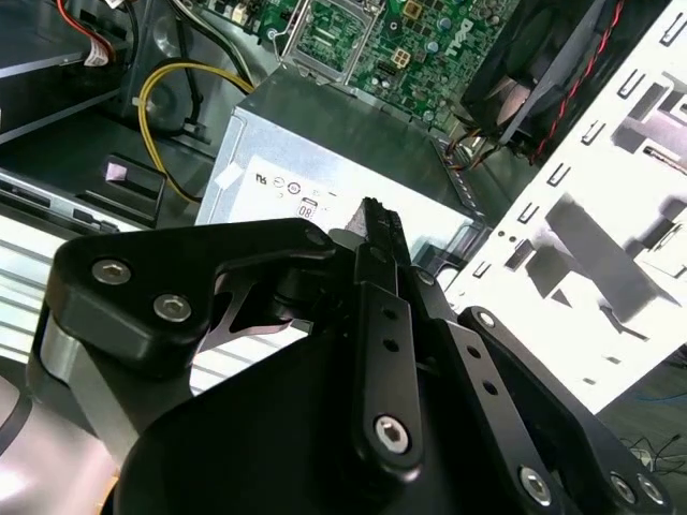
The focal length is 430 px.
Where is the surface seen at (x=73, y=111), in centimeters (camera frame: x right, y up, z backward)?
(-17.9, 9.6, -28.0)

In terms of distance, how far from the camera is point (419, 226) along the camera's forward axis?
226 mm

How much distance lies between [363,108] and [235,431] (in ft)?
0.947

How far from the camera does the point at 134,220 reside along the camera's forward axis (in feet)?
0.738

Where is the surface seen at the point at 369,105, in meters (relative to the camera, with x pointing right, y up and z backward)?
(0.022, 0.119, -0.337)

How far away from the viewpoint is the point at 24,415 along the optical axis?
1.317ft

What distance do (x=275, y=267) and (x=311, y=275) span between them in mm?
12

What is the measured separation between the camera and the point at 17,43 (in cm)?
23.2

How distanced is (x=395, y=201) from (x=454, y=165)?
8.3 cm

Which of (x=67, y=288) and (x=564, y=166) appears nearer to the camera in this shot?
(x=67, y=288)

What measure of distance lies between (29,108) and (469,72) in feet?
0.940

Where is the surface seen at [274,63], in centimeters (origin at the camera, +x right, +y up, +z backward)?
(-5.3, 14.7, -32.5)

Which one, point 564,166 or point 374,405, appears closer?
point 374,405

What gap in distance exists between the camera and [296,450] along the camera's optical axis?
6.4 cm

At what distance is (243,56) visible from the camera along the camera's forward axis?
0.322m

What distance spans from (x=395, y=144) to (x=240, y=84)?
121 millimetres

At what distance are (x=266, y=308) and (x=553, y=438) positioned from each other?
7.3 centimetres

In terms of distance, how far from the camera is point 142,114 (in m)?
0.270

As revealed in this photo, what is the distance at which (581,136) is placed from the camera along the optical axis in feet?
0.600

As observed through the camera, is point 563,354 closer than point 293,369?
No

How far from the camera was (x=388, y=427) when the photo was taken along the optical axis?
0.211 feet

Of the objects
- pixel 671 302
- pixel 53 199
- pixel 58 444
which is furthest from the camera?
pixel 58 444

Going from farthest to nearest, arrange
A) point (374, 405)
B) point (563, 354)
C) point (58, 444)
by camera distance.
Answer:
point (563, 354), point (58, 444), point (374, 405)
